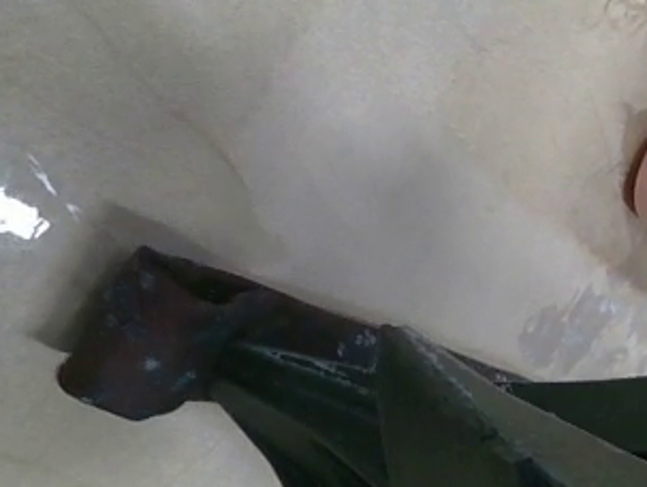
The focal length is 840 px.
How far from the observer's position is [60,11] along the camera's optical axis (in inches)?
6.08

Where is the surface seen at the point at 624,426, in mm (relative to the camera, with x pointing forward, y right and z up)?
(161, 54, -33)

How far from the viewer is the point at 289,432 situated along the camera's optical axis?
0.655 ft

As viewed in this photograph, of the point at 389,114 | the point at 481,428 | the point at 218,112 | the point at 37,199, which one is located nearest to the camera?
the point at 481,428

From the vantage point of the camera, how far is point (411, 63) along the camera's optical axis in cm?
22.4

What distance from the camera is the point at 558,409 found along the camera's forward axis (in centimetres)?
17.5

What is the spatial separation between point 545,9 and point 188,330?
0.466 ft

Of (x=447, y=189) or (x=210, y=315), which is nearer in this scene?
(x=210, y=315)

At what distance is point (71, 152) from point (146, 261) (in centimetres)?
3.4

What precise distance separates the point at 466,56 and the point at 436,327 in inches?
3.80

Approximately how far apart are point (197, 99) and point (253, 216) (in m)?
0.04

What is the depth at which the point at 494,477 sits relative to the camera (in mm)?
91

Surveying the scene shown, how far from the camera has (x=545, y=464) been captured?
3.46 inches

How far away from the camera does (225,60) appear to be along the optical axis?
0.18 meters

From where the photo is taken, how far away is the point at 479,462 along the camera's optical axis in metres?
0.10

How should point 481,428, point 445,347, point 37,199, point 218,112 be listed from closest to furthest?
point 481,428
point 37,199
point 218,112
point 445,347

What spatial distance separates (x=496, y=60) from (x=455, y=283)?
7.7 cm

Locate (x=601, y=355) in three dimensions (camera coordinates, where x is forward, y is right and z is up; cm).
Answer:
(38.5, 12.0, -4.8)

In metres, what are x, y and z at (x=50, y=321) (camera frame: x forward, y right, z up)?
(0.186, -0.063, -0.018)

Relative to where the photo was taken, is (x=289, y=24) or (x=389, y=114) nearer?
(x=289, y=24)

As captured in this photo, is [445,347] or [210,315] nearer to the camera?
[210,315]

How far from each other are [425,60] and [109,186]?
3.75 inches

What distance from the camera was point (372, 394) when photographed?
191mm
